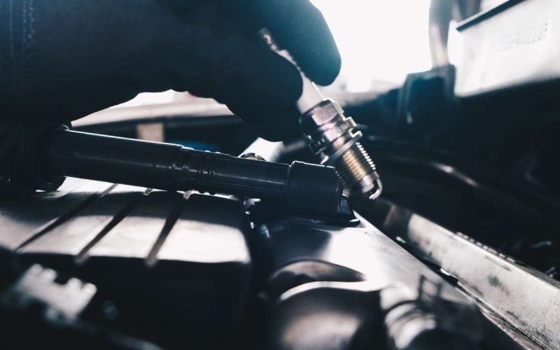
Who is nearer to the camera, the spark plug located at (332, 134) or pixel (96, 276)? Looks like pixel (96, 276).
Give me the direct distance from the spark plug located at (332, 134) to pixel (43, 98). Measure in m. Close to 0.108 metres.
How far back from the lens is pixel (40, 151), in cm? Maybe 16.9 centimetres.
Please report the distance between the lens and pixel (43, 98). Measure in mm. It's roughly 175 millimetres from the lens.
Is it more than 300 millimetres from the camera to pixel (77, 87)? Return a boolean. false
